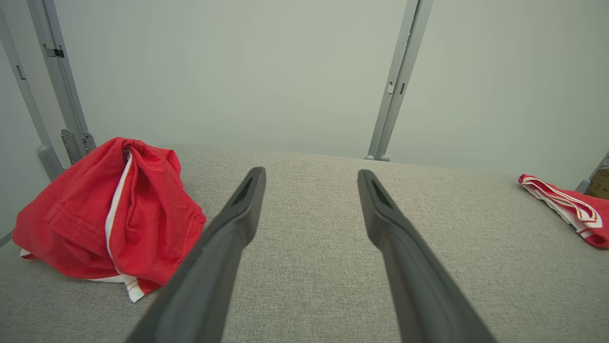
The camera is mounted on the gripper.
**Question:** How much further away from here is the surface at (49, 130) than the surface at (502, 234)?
**Answer:** Looks like 9.2 in.

**Question:** how far the surface at (432, 63) from the surface at (502, 234)
**Answer:** Approximately 20.3 in.

**Question:** Tell me how far into the scene the surface at (54, 44) sits, measured from the camera.
**Answer:** That's 19.2 in.

**Question:** depth from camera for the surface at (446, 261)
**Answer:** About 10.4 in.

**Question:** Estimate depth: the surface at (547, 84).
**Answer:** I'd say 26.5 in.

**Question:** how far apart the surface at (54, 44) and the surface at (49, 130)
**Answer:** My estimate is 8.2 in.

**Question:** Measure the straight-line distance from the surface at (242, 290) to the surface at (446, 261).
**Answer:** It comes to 9.0 in.

